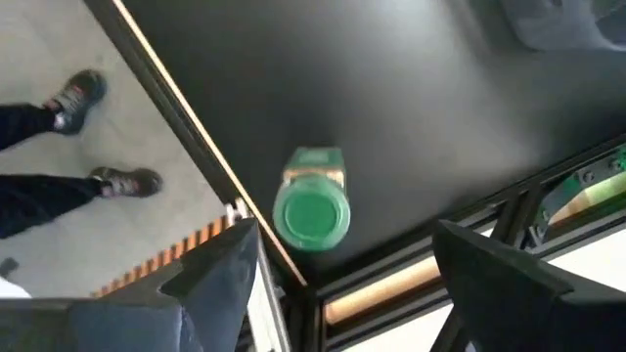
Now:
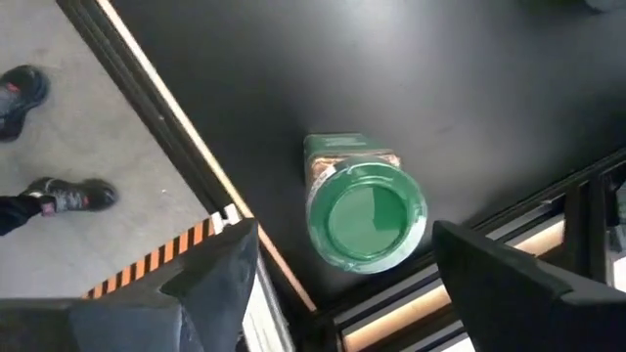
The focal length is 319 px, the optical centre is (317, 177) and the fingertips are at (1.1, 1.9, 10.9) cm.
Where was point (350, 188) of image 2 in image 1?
[296, 196]
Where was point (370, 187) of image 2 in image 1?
[310, 195]
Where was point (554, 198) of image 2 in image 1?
[498, 203]
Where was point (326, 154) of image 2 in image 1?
[291, 170]
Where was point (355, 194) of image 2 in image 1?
[300, 200]
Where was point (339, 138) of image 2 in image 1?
[317, 152]
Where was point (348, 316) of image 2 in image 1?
[330, 289]
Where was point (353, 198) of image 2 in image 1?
[298, 203]
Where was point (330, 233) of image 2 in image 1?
[286, 223]
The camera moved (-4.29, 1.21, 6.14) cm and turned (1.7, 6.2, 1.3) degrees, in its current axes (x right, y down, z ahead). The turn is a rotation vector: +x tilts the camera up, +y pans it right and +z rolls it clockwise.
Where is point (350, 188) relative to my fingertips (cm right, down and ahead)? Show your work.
In image 1: (296, 196)
Lens distortion: small
Corrected for the turn = (296, 196) rotated by (-1.7, -6.2, -1.3) degrees = (261, 207)
Shift in x = 261 - 350 = -89 px
Pixels from centre = 261 - 317 = -56 px
Depth = (focal length × move right - pixels from centre × move ahead) / shift = (319 × (-4.29) - (-56) × 6.14) / (-89) = (-1368.51 - (-343.84)) / (-89) = -1024.67 / (-89) = 11.5 cm
Right of the camera = (x - centre x) × depth / focal length = (350 - 317) × 11.5 / 319 = 1.2 cm
Down from the camera = (y - centre y) × depth / focal length = (188 - 177) × 11.5 / 319 = 0.4 cm
From the fingertips = (right, down, depth) - fingertips = (1.2, 0.4, 11.5) - (1.1, 1.9, 10.9) = (0.1, -1.5, 0.6) cm
Between the fingers? maybe
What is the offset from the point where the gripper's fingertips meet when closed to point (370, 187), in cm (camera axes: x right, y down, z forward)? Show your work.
In image 1: (310, 195)
Lens distortion: small
Corrected for the turn = (310, 195) rotated by (-1.7, -6.2, -1.3) degrees = (276, 205)
Shift in x = 276 - 370 = -94 px
Pixels from centre = 276 - 317 = -41 px
Depth = (focal length × move right - pixels from centre × move ahead) / shift = (319 × (-4.29) - (-41) × 6.14) / (-94) = (-1368.51 - (-251.74)) / (-94) = -1116.77 / (-94) = 11.9 cm
Right of the camera = (x - centre x) × depth / focal length = (370 - 317) × 11.9 / 319 = 2.0 cm
Down from the camera = (y - centre y) × depth / focal length = (187 - 177) × 11.9 / 319 = 0.4 cm
From the fingertips = (right, down, depth) - fingertips = (2.0, 0.4, 11.9) - (1.1, 1.9, 10.9) = (0.9, -1.5, 1.0) cm
Between the fingers? maybe
